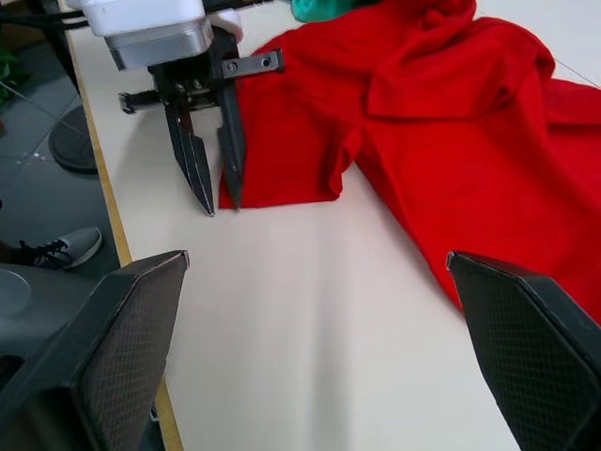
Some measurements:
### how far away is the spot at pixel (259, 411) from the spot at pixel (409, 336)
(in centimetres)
~8.3 cm

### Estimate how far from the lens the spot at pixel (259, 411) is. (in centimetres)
~17.4 cm

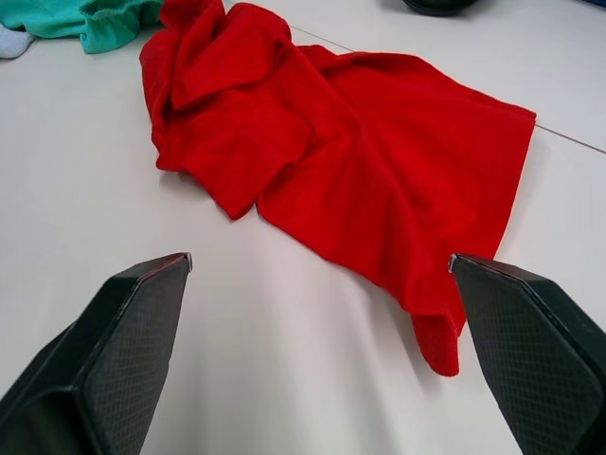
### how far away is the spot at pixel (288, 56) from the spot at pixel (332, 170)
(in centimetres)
~12.7 cm

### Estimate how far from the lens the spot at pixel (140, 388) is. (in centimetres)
~7.0 cm

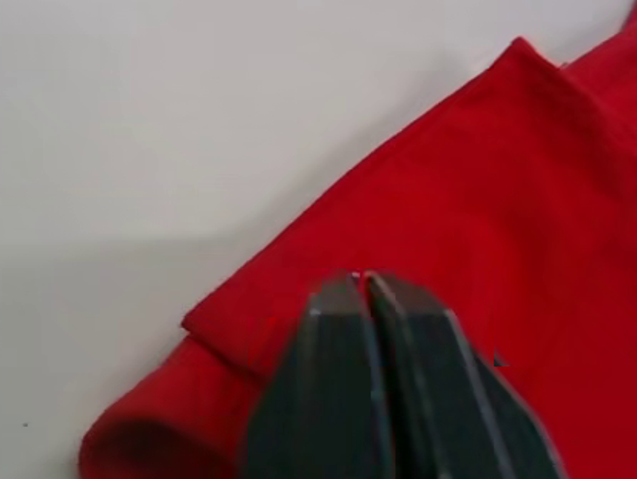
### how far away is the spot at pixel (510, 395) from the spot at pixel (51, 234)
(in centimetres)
~7.9 cm

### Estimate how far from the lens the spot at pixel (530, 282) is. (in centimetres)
~13.4 cm

